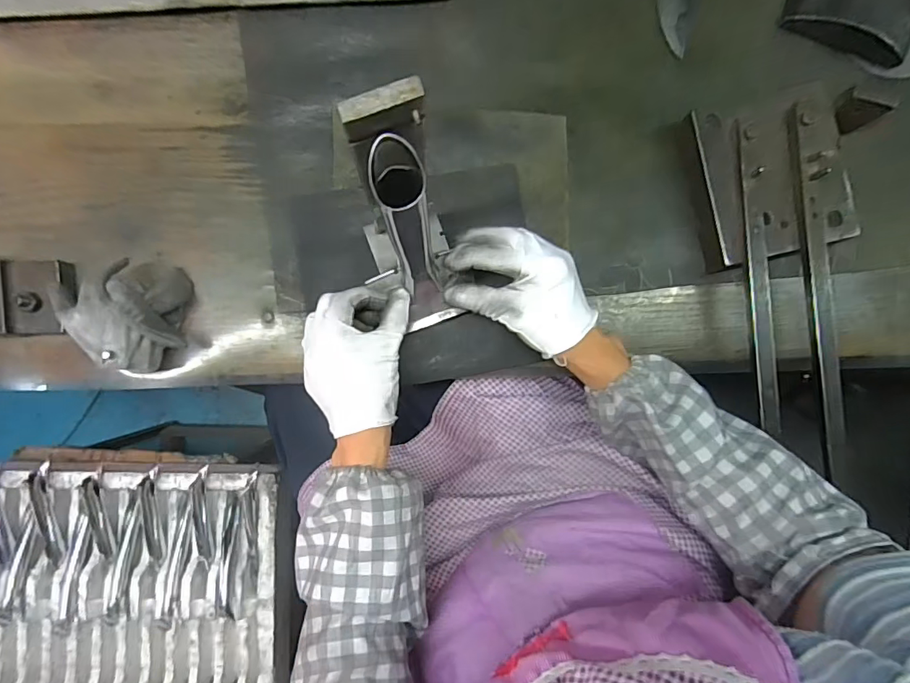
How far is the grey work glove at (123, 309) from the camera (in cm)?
40.1
